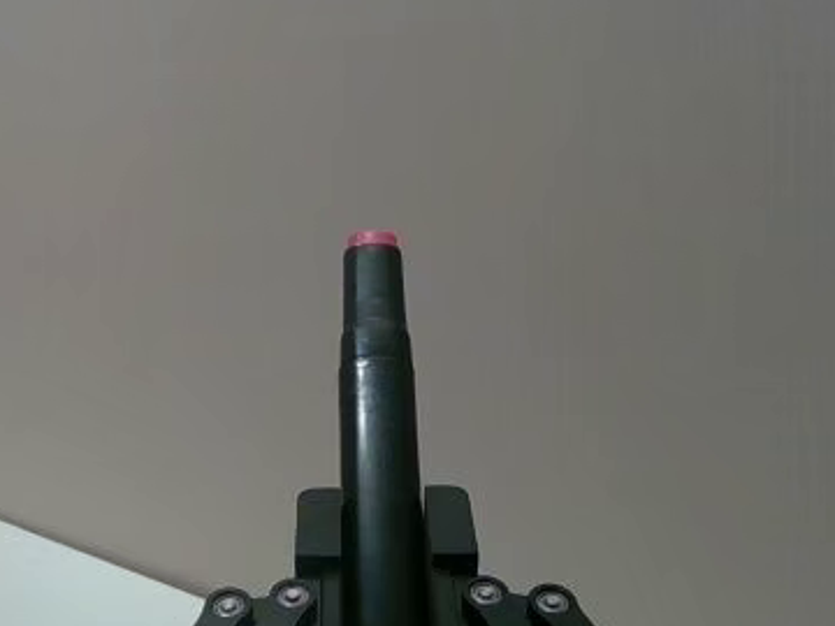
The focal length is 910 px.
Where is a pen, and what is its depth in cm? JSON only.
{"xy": [372, 416], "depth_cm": 17.1}
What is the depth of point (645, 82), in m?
0.27
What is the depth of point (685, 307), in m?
0.28
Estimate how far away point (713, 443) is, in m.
0.28
